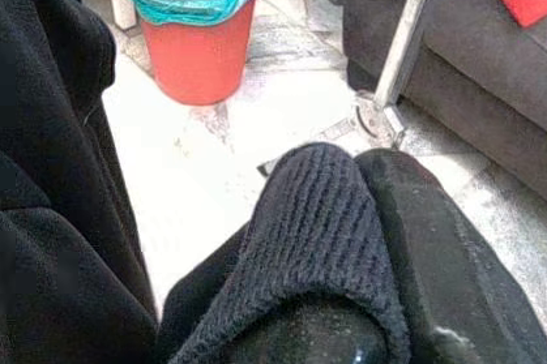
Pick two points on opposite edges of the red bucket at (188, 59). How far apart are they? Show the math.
Actual size ≈ 18.3 cm
Opposite edges: (153, 66), (245, 48)
Size in pixels = √((245 − 153)² + (66 − 48)²) = 94 px
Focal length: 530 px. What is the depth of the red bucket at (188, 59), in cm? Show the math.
Depth = focal length × actual size ÷ size in pixels = 530 × 18.3 ÷ 94 = 103.2 cm
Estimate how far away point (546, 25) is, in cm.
70.8
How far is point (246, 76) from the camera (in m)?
1.127
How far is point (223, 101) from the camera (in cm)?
107.6
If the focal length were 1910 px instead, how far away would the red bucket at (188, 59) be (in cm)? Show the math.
Depth = focal length × actual size ÷ size in pixels = 1910 × 18.3 ÷ 94 = 371.8 cm
